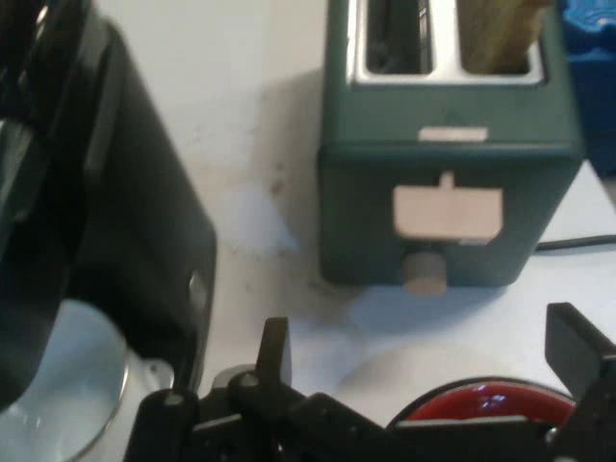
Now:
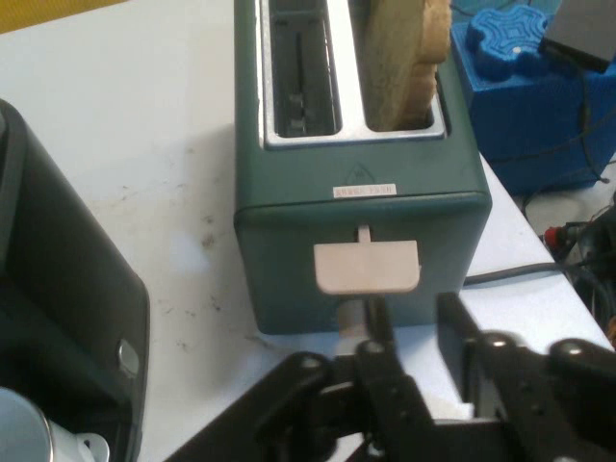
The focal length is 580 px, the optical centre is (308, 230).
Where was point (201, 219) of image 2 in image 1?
[271, 165]
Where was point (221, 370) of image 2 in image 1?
[283, 311]
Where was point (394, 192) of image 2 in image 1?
[483, 137]
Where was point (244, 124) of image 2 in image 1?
[334, 59]
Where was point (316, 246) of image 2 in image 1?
[396, 189]
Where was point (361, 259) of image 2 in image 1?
[443, 205]
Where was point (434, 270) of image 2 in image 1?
[512, 227]
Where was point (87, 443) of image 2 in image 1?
[153, 368]
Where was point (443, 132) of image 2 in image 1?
[539, 80]
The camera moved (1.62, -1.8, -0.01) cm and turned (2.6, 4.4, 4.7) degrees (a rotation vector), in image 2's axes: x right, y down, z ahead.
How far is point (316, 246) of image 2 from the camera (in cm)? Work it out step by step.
Same point in image 1: (396, 189)
Lens distortion: small
With the camera's turn undone = (396, 189) rotated by (-2.6, -4.4, -4.7) degrees = (348, 210)
Parallax in y = 210 − 246 = -36 px
Pixels from centre = 210 − 230 = -20 px
Depth = (focal length × move down − pixels from centre × move ahead) ÷ parallax = (580 × (-1.8) − (-20) × (-0.01)) ÷ (-36) = (-1044 − 0.2) ÷ (-36) = -1044.2 ÷ (-36) = 29.0 cm
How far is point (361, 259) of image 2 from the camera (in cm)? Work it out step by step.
Same point in image 1: (443, 205)
Lens distortion: small
With the camera's turn undone = (443, 205) rotated by (-2.6, -4.4, -4.7) degrees = (395, 222)
Parallax in y = 222 − 259 = -37 px
Pixels from centre = 222 − 230 = -8 px
Depth = (focal length × move down − pixels from centre × move ahead) ÷ parallax = (580 × (-1.8) − (-8) × (-0.01)) ÷ (-37) = (-1044 − 0.08) ÷ (-37) = -1044.08 ÷ (-37) = 28.2 cm
